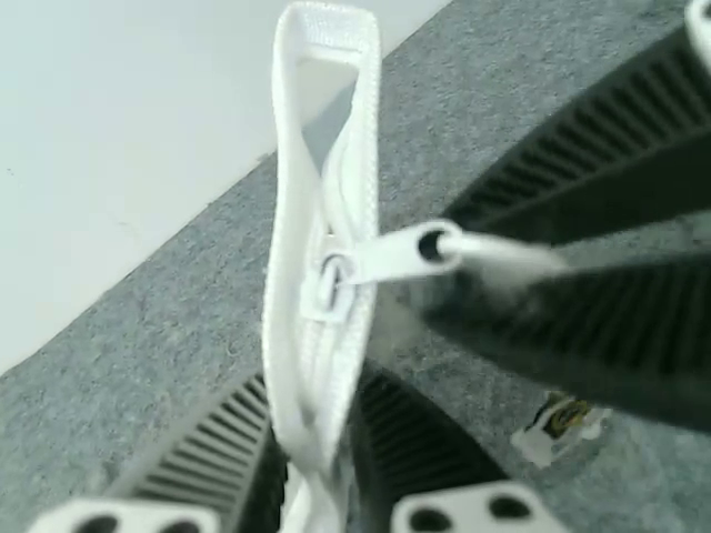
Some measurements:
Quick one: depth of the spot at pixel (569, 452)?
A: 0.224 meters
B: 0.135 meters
A: 0.224 meters
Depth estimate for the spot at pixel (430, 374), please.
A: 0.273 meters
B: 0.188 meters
A: 0.273 meters
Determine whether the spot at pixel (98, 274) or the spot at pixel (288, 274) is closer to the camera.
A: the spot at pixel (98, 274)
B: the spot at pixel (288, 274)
B: the spot at pixel (288, 274)
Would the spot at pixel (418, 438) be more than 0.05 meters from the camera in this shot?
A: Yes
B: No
A: Yes
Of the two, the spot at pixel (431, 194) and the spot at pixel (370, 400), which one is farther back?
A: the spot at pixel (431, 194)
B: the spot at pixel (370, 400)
A: the spot at pixel (431, 194)
